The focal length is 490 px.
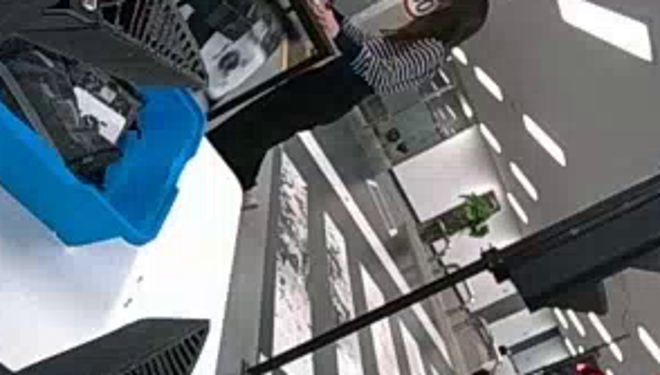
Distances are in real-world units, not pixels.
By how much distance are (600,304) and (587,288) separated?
136 millimetres

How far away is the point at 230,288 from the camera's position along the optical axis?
7.718 feet

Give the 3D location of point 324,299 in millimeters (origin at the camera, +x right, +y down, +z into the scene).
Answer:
(-31, 794, 3439)

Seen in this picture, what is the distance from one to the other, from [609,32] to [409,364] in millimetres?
3487

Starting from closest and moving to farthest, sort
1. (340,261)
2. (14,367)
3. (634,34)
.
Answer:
(14,367)
(634,34)
(340,261)

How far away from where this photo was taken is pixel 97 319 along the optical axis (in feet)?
1.496

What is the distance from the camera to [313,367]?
2.755m

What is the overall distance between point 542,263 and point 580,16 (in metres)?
2.758

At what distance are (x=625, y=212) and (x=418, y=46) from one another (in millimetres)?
1066

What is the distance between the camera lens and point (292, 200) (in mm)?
3874

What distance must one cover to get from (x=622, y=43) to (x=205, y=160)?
11.358 ft

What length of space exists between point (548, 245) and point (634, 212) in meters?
0.347

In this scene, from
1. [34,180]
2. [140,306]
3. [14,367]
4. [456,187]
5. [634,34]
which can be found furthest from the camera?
[456,187]

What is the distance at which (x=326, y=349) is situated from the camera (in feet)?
10.064

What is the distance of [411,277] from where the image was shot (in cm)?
657.7

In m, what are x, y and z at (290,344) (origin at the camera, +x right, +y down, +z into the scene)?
(-0.205, 0.846, 2.627)

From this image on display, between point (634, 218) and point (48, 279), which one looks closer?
point (48, 279)

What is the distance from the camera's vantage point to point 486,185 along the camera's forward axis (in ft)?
20.231

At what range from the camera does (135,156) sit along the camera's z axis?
24.26 inches

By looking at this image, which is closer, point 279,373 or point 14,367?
point 14,367

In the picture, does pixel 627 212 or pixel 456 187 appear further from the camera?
pixel 456 187

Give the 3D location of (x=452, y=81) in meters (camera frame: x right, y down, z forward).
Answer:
(1.588, -1.362, 6.197)

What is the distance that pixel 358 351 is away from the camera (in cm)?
358.4
